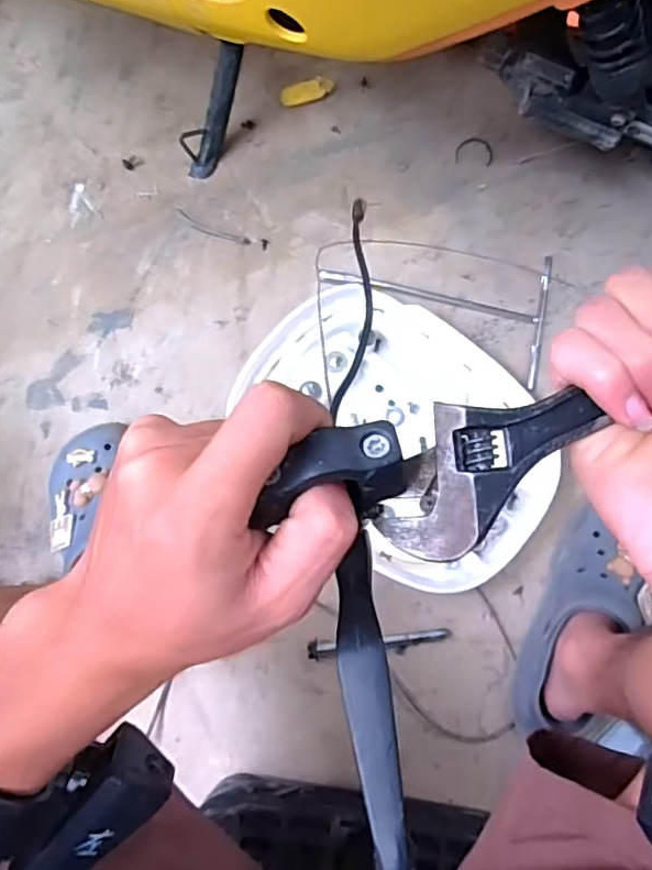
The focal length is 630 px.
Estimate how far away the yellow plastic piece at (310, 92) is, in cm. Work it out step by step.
Opposite edges: (280, 100), (334, 84)
Real size: about 7.7 cm
Apparent size = sqrt((334 - 280)^2 + (100 - 84)^2) = 56 px
Depth = focal length * real size / apparent size = 630 * 7.7 / 56 = 86.6 cm
